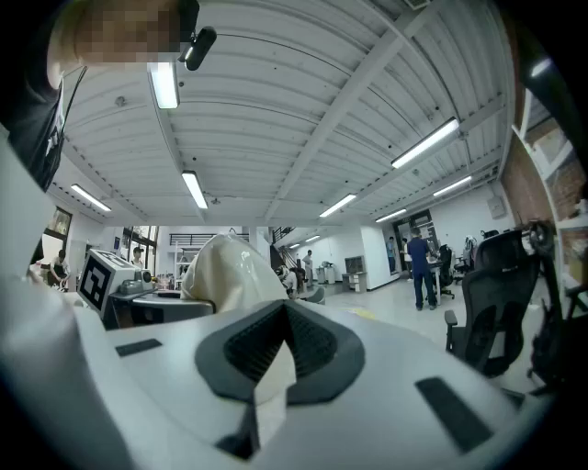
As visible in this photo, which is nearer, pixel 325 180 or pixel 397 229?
pixel 325 180

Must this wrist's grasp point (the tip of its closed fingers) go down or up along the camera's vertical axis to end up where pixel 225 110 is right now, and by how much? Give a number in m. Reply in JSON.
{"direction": "up", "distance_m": 1.407}

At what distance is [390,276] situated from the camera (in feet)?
13.620

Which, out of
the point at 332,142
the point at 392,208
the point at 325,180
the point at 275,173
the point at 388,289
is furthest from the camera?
the point at 392,208

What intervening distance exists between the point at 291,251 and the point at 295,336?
433.9 cm

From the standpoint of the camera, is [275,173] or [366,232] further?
[366,232]

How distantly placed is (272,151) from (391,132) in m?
1.796

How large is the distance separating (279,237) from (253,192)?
6.121 feet

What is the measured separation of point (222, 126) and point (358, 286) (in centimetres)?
499.4

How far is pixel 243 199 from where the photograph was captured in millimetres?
3039

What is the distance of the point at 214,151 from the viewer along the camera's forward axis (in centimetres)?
169.4

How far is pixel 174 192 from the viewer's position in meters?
2.311

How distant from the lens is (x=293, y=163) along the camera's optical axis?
216.0cm

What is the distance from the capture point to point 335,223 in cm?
451.5

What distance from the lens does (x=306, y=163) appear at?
6.313ft

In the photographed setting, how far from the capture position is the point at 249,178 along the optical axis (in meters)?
2.408

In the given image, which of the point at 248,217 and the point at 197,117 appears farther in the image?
the point at 248,217

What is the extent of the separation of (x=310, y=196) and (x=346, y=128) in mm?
1848

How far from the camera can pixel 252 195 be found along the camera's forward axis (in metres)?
2.946

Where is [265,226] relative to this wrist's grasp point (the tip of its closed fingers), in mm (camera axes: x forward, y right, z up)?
(3840, -645, 262)

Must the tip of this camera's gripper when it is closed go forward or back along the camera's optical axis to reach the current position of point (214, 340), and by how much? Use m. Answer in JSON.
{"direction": "back", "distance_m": 0.048}

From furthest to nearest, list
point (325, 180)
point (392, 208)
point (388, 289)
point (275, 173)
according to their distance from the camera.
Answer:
point (392, 208) > point (388, 289) > point (325, 180) > point (275, 173)

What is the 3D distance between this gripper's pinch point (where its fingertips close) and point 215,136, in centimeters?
208.6

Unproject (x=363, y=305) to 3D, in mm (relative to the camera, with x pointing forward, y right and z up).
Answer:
(2836, 1788, -1699)

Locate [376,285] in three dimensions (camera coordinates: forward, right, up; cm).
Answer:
(392.6, 288.4, -171.2)

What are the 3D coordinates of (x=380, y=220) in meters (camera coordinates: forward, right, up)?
(4.185, 3.153, 0.434)

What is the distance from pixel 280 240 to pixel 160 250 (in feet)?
12.973
